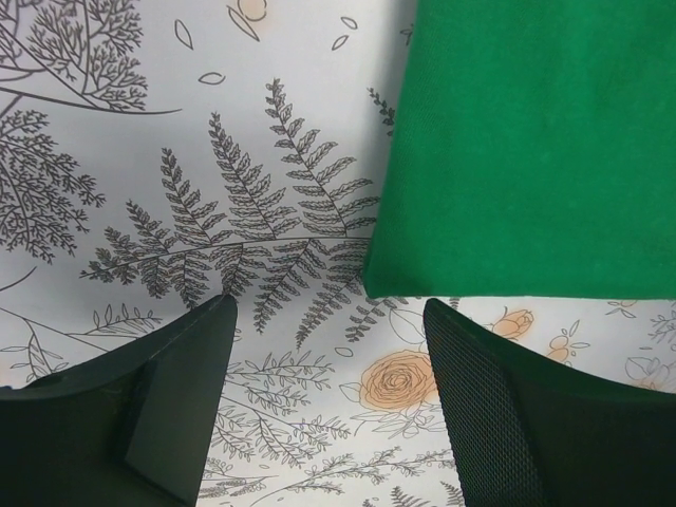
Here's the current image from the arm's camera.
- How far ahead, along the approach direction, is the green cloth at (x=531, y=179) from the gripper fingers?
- 2.4 cm ahead.
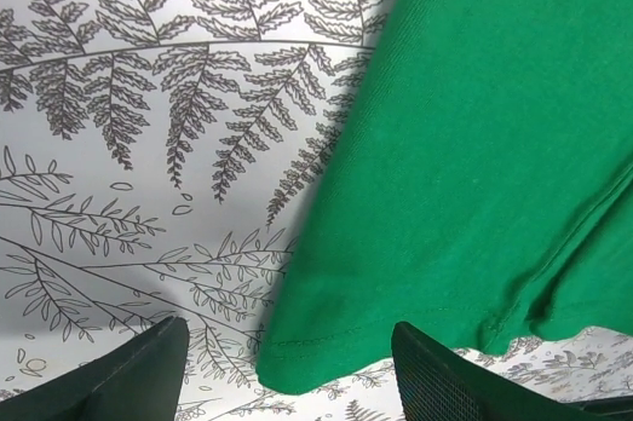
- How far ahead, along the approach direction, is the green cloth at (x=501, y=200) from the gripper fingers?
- 3.6 cm ahead.
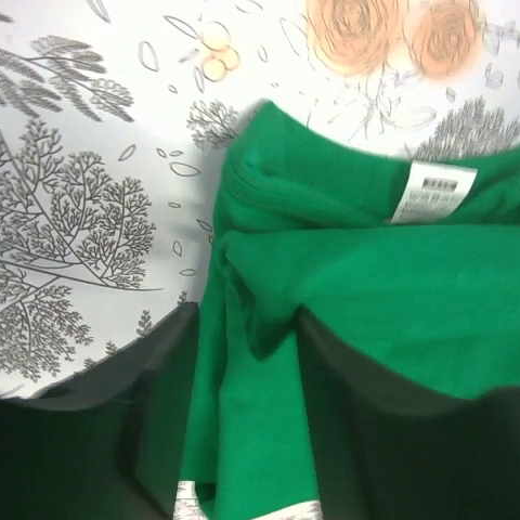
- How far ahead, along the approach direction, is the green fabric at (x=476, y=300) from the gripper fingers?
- 1.3 cm ahead.
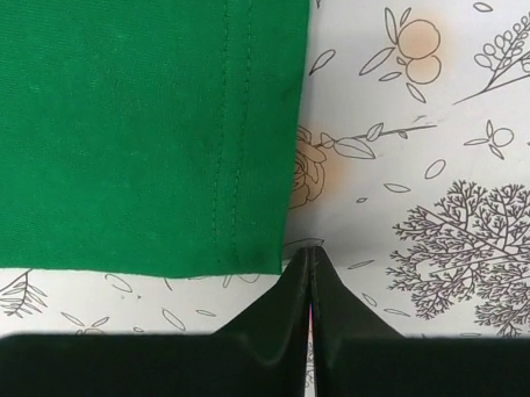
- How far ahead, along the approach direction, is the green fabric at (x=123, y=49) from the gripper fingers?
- 2.0 cm ahead.
